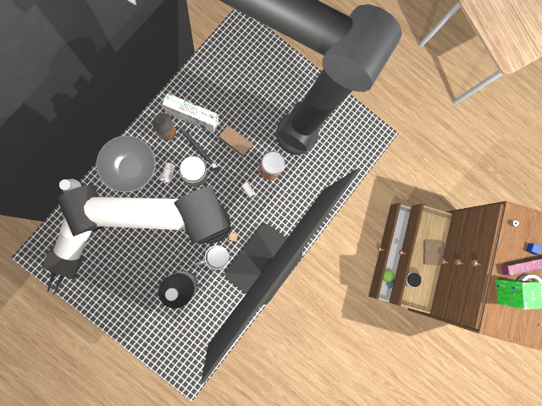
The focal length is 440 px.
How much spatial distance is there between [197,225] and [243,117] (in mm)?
581

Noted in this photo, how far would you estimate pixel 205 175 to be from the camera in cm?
133.2

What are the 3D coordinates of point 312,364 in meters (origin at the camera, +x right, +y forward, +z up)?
(0.214, 2.234, -0.825)

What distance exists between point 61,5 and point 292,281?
1588 mm

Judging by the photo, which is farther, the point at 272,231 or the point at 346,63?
the point at 272,231

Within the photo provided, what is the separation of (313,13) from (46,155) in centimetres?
131.0

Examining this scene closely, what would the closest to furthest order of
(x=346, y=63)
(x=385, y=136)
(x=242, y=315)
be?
(x=346, y=63), (x=242, y=315), (x=385, y=136)

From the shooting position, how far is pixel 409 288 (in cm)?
218.2

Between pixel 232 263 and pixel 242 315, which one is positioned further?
pixel 232 263

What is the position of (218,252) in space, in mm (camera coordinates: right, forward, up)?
(-166, 1395, -158)

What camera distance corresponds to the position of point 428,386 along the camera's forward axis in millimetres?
2282

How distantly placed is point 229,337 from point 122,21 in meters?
1.152

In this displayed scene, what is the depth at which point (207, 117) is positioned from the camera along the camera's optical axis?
4.427 feet

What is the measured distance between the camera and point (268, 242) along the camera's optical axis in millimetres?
1409

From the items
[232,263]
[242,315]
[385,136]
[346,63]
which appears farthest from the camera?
[385,136]

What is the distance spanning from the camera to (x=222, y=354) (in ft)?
2.929

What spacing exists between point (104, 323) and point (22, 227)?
1119mm

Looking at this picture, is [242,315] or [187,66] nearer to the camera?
[242,315]

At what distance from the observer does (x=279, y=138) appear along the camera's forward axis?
142.4cm

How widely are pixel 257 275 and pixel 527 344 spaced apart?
1.109 m

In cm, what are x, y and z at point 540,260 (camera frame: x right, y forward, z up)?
(103.1, 167.1, -22.2)

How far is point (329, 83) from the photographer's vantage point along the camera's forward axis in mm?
926

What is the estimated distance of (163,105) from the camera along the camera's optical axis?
134.4 cm
